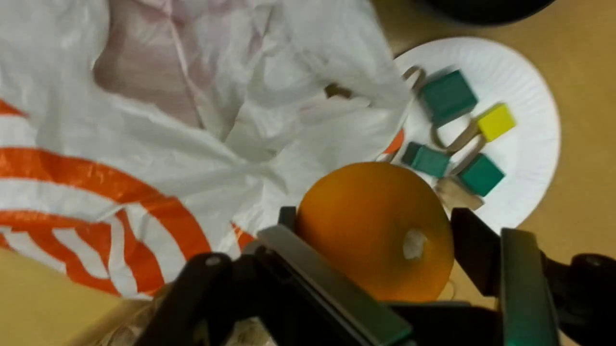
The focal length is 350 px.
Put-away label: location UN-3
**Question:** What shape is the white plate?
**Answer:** Round

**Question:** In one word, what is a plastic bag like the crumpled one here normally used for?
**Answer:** Carrying

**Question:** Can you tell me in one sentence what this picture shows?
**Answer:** A black gripper is holding a round orange object above a tan surface, with a crumpled white and orange plastic bag on one side and a white plate of small green and yellow blocks on the other.

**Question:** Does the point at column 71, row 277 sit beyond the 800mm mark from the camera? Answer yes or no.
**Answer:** no

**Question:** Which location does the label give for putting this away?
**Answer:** Location UN-3

